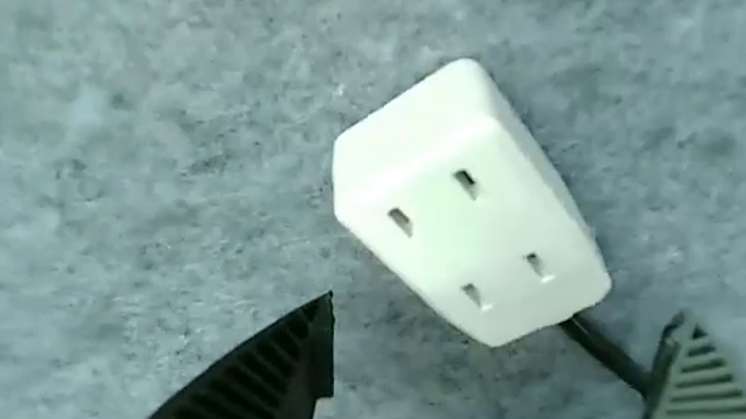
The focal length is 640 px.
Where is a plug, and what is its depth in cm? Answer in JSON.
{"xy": [445, 185], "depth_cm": 9.5}
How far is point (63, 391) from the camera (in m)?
0.160
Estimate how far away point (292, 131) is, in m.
0.110
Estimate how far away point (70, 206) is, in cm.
12.0
